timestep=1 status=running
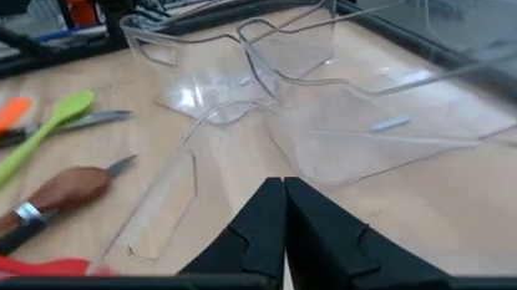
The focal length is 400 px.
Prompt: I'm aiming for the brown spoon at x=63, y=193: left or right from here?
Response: left

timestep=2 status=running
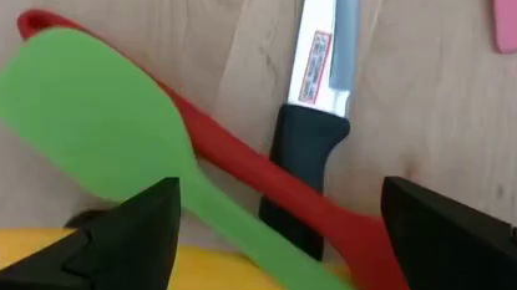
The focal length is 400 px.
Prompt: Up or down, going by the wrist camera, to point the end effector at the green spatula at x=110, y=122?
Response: up

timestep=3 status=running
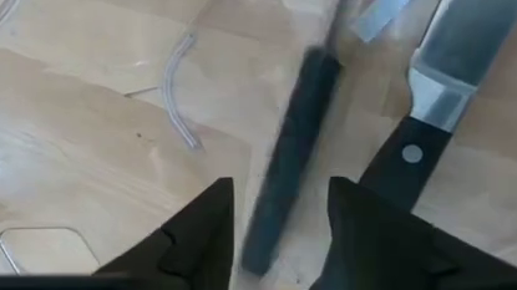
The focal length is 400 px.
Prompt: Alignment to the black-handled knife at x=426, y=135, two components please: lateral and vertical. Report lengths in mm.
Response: right: 48mm; up: 8mm

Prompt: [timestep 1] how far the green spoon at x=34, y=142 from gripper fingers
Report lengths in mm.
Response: 423mm

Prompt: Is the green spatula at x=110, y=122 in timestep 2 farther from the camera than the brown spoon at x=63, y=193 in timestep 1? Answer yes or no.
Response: no

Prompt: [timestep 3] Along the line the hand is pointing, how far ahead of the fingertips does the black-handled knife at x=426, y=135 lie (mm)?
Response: 22mm

